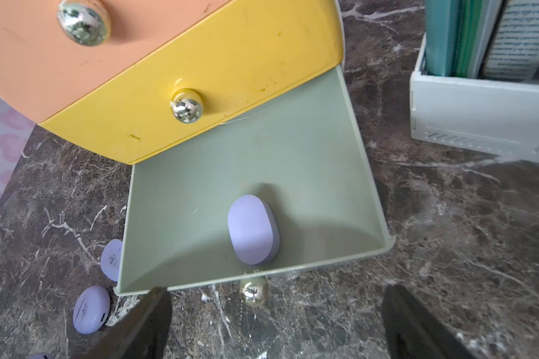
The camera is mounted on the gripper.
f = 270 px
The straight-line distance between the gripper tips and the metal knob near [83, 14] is 147 millimetres.
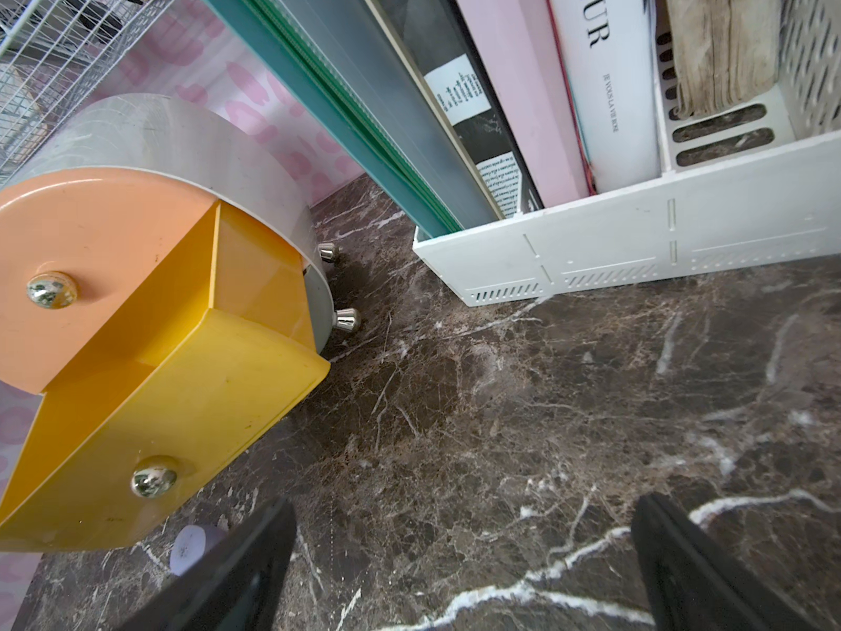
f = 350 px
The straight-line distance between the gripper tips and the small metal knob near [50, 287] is 300 millimetres.
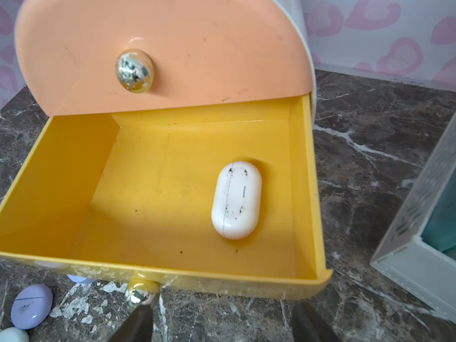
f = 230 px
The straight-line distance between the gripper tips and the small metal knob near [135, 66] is 134 millimetres.
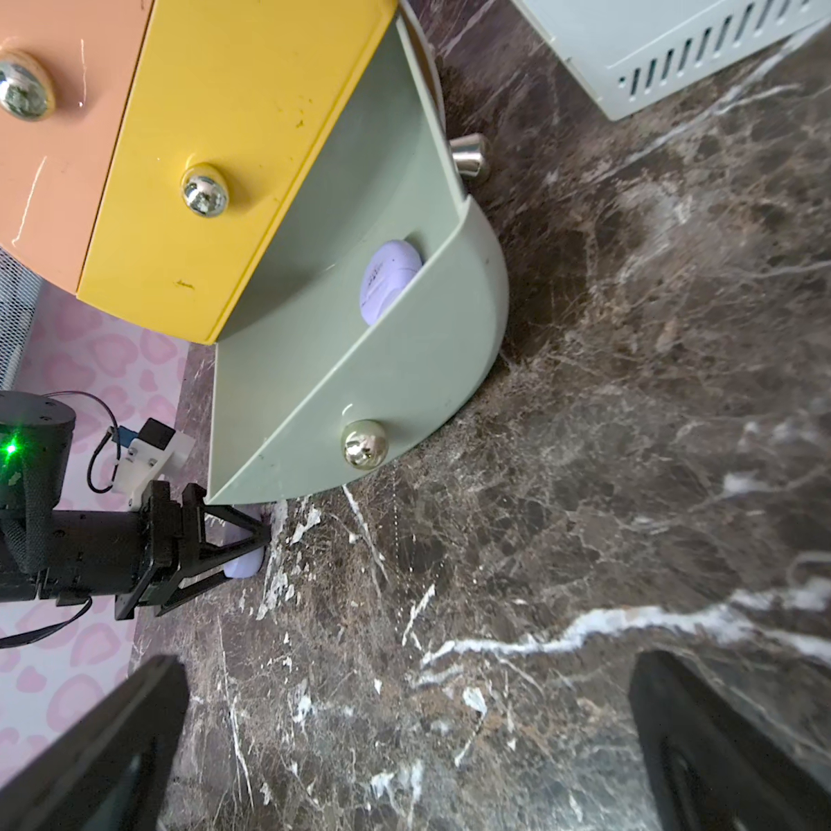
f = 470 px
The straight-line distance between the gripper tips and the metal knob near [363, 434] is 128 millimetres.
